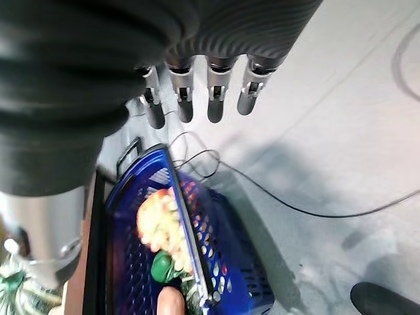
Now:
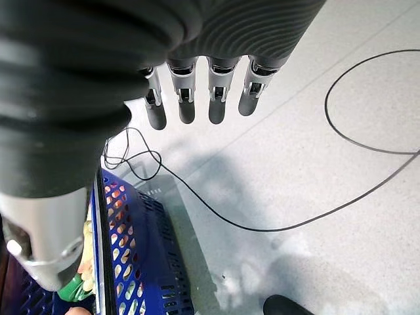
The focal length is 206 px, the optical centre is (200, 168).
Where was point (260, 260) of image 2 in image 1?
[341, 247]
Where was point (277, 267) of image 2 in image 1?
[362, 255]
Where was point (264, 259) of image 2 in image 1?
[344, 247]
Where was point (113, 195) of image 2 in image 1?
[187, 189]
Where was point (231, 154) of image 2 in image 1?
[292, 141]
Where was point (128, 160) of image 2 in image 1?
[189, 161]
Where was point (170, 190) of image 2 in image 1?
[232, 184]
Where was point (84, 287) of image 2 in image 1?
[176, 266]
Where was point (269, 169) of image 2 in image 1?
[338, 151]
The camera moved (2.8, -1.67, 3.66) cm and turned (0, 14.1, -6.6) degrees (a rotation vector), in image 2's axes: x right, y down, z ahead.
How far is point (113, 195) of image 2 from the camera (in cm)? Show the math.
In image 1: (187, 189)
Lens distortion: small
Corrected for the turn = (187, 189) rotated by (0, -14.1, 6.6) degrees = (132, 185)
Shift in x = 132 − 113 = 19 px
Pixels from centre = 132 − 200 = -68 px
Depth = (focal length × move right − pixels from centre × move ahead) / shift = (206 × 2.8 − (-68) × 3.66) / 19 = (576.8 − (-248.88)) / 19 = 825.68 / 19 = 43.5 cm
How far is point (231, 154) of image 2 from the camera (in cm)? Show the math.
In image 1: (292, 141)
Lens distortion: small
Corrected for the turn = (292, 141) rotated by (0, -14.1, 6.6) degrees = (239, 150)
Shift in x = 239 − 231 = 8 px, too small to triangulate
Estimated depth ≈ 71.3 cm
